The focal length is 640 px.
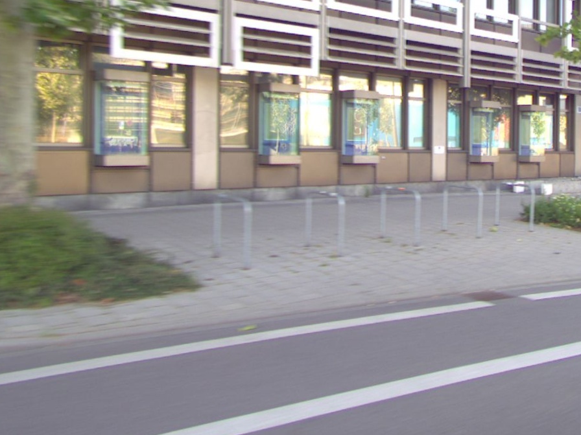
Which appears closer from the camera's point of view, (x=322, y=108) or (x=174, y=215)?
(x=174, y=215)

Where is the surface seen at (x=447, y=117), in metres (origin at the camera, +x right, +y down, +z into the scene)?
(4.77, -2.91, 19.02)

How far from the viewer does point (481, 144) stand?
19608 millimetres

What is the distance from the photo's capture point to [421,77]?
749 inches

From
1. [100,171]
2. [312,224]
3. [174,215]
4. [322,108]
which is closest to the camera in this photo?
[312,224]

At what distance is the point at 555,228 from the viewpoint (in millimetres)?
11692

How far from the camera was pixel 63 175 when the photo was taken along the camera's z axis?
13610 mm

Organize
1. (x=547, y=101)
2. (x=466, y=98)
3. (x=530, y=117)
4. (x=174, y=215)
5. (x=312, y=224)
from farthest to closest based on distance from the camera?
(x=547, y=101) > (x=530, y=117) > (x=466, y=98) > (x=174, y=215) > (x=312, y=224)

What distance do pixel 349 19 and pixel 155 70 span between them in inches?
199

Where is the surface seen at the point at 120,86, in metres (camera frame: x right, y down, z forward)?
(-3.53, -2.67, 14.04)

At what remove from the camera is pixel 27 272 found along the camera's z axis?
6.99 meters

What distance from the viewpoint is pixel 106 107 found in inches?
548

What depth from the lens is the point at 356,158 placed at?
1686 cm

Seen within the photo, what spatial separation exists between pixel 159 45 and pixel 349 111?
17.4ft

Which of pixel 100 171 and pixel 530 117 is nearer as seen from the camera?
pixel 100 171

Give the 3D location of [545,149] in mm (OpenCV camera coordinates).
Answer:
(8930, -2241, 21516)

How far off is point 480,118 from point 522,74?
2.61 metres

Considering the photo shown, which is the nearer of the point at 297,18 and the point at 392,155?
the point at 297,18

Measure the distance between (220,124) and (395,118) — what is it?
5555 millimetres

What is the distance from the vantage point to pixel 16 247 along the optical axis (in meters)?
6.91

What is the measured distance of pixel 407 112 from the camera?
1821 cm

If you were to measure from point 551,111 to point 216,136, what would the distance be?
14820 millimetres

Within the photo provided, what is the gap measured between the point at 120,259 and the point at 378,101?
11.6 metres
